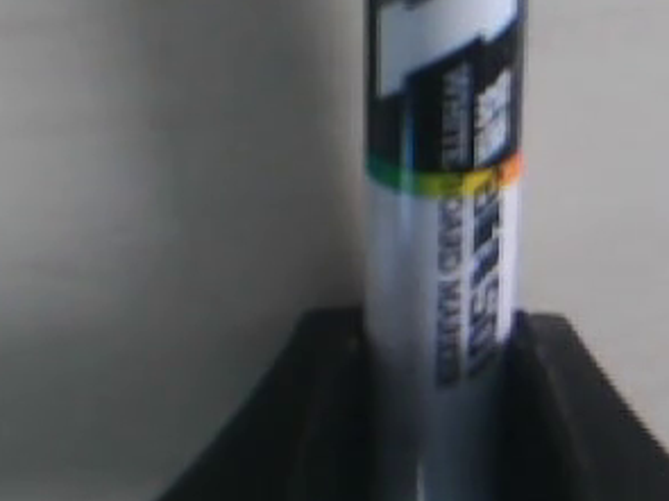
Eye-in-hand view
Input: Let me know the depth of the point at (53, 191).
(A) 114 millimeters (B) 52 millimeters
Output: A
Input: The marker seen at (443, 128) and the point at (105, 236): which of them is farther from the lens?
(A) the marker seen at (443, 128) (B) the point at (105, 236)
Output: B
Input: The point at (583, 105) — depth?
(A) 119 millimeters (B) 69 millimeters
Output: A
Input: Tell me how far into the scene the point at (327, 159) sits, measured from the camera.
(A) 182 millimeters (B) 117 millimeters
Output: B
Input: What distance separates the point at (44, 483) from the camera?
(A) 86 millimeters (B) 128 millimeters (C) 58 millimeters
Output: B
